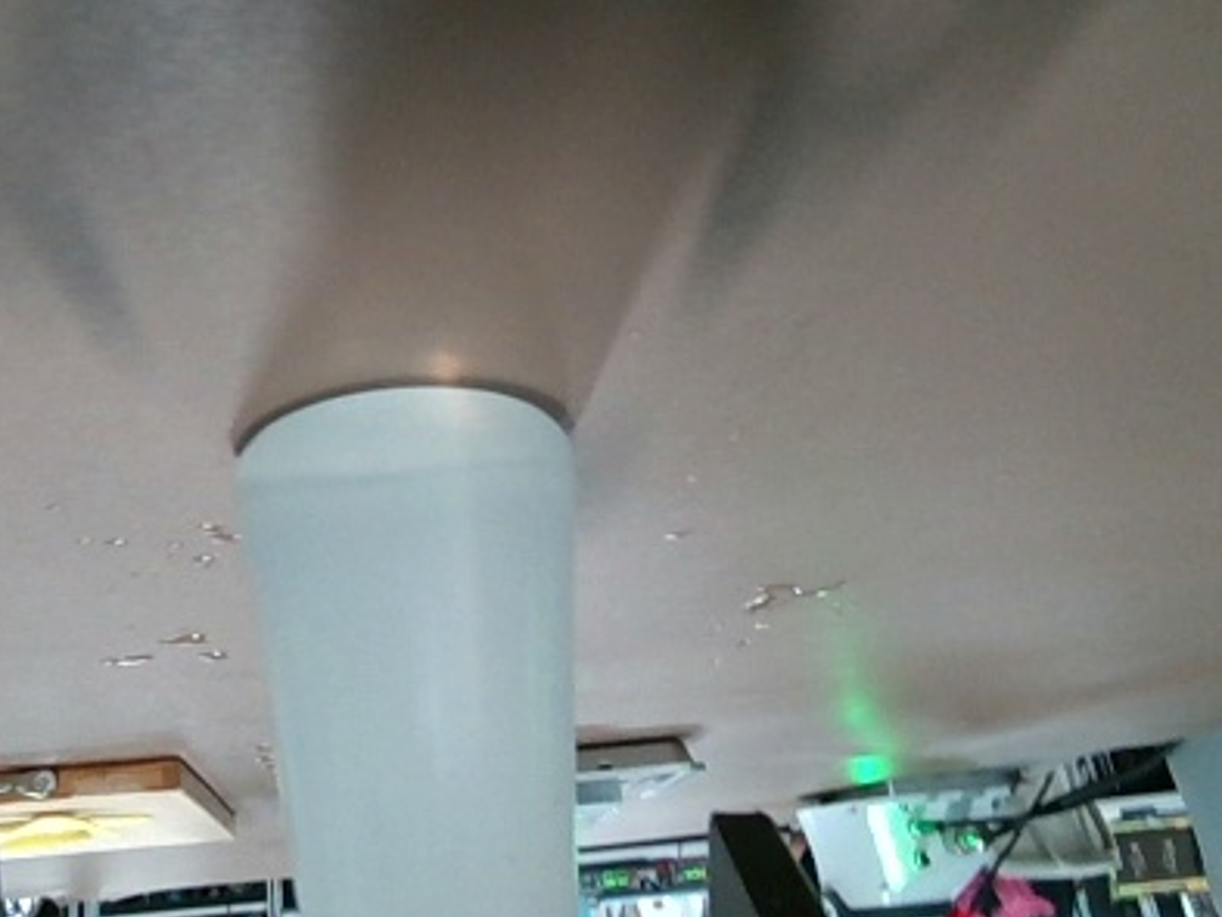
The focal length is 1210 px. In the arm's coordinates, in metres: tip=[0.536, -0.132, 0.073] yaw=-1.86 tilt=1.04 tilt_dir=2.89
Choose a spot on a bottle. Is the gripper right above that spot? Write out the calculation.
Bottle: at (415, 663)
Where the gripper would land: (331, 309)
Offset right in the picture ~ 0.009 m
Offset up in the picture ~ -0.041 m
Picture right, in the arm's axes = (cos(yaw), sin(yaw)) = (cos(-1.86), sin(-1.86)) = (-0.285, -0.958)
Picture up, in the arm's axes = (-sin(yaw), cos(yaw)) = (0.958, -0.285)
Move = offset right * picture right + offset up * picture up = 0.009 * (-0.285, -0.958) + (-0.041) * (0.958, -0.285) = (-0.042, 0.003) m
Goal = tip + move = (0.536, -0.132) + (-0.042, 0.003) = (0.494, -0.129) m
Distance to move = sqrt((-0.042)**2 + 0.003**2) = 0.042 m
Lined up (within 0.02 m)? 0.042 >= 0.02, so no
